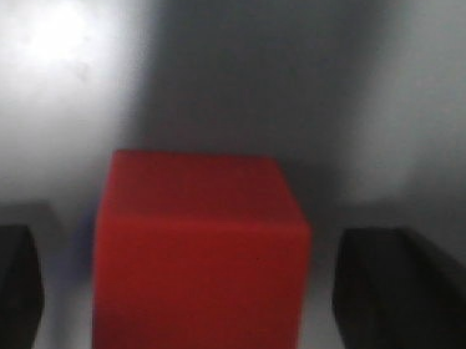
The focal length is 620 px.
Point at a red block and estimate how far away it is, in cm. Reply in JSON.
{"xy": [203, 246], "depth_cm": 10.0}
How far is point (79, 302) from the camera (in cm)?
14.1
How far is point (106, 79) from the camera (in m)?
0.130
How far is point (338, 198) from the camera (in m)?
0.136
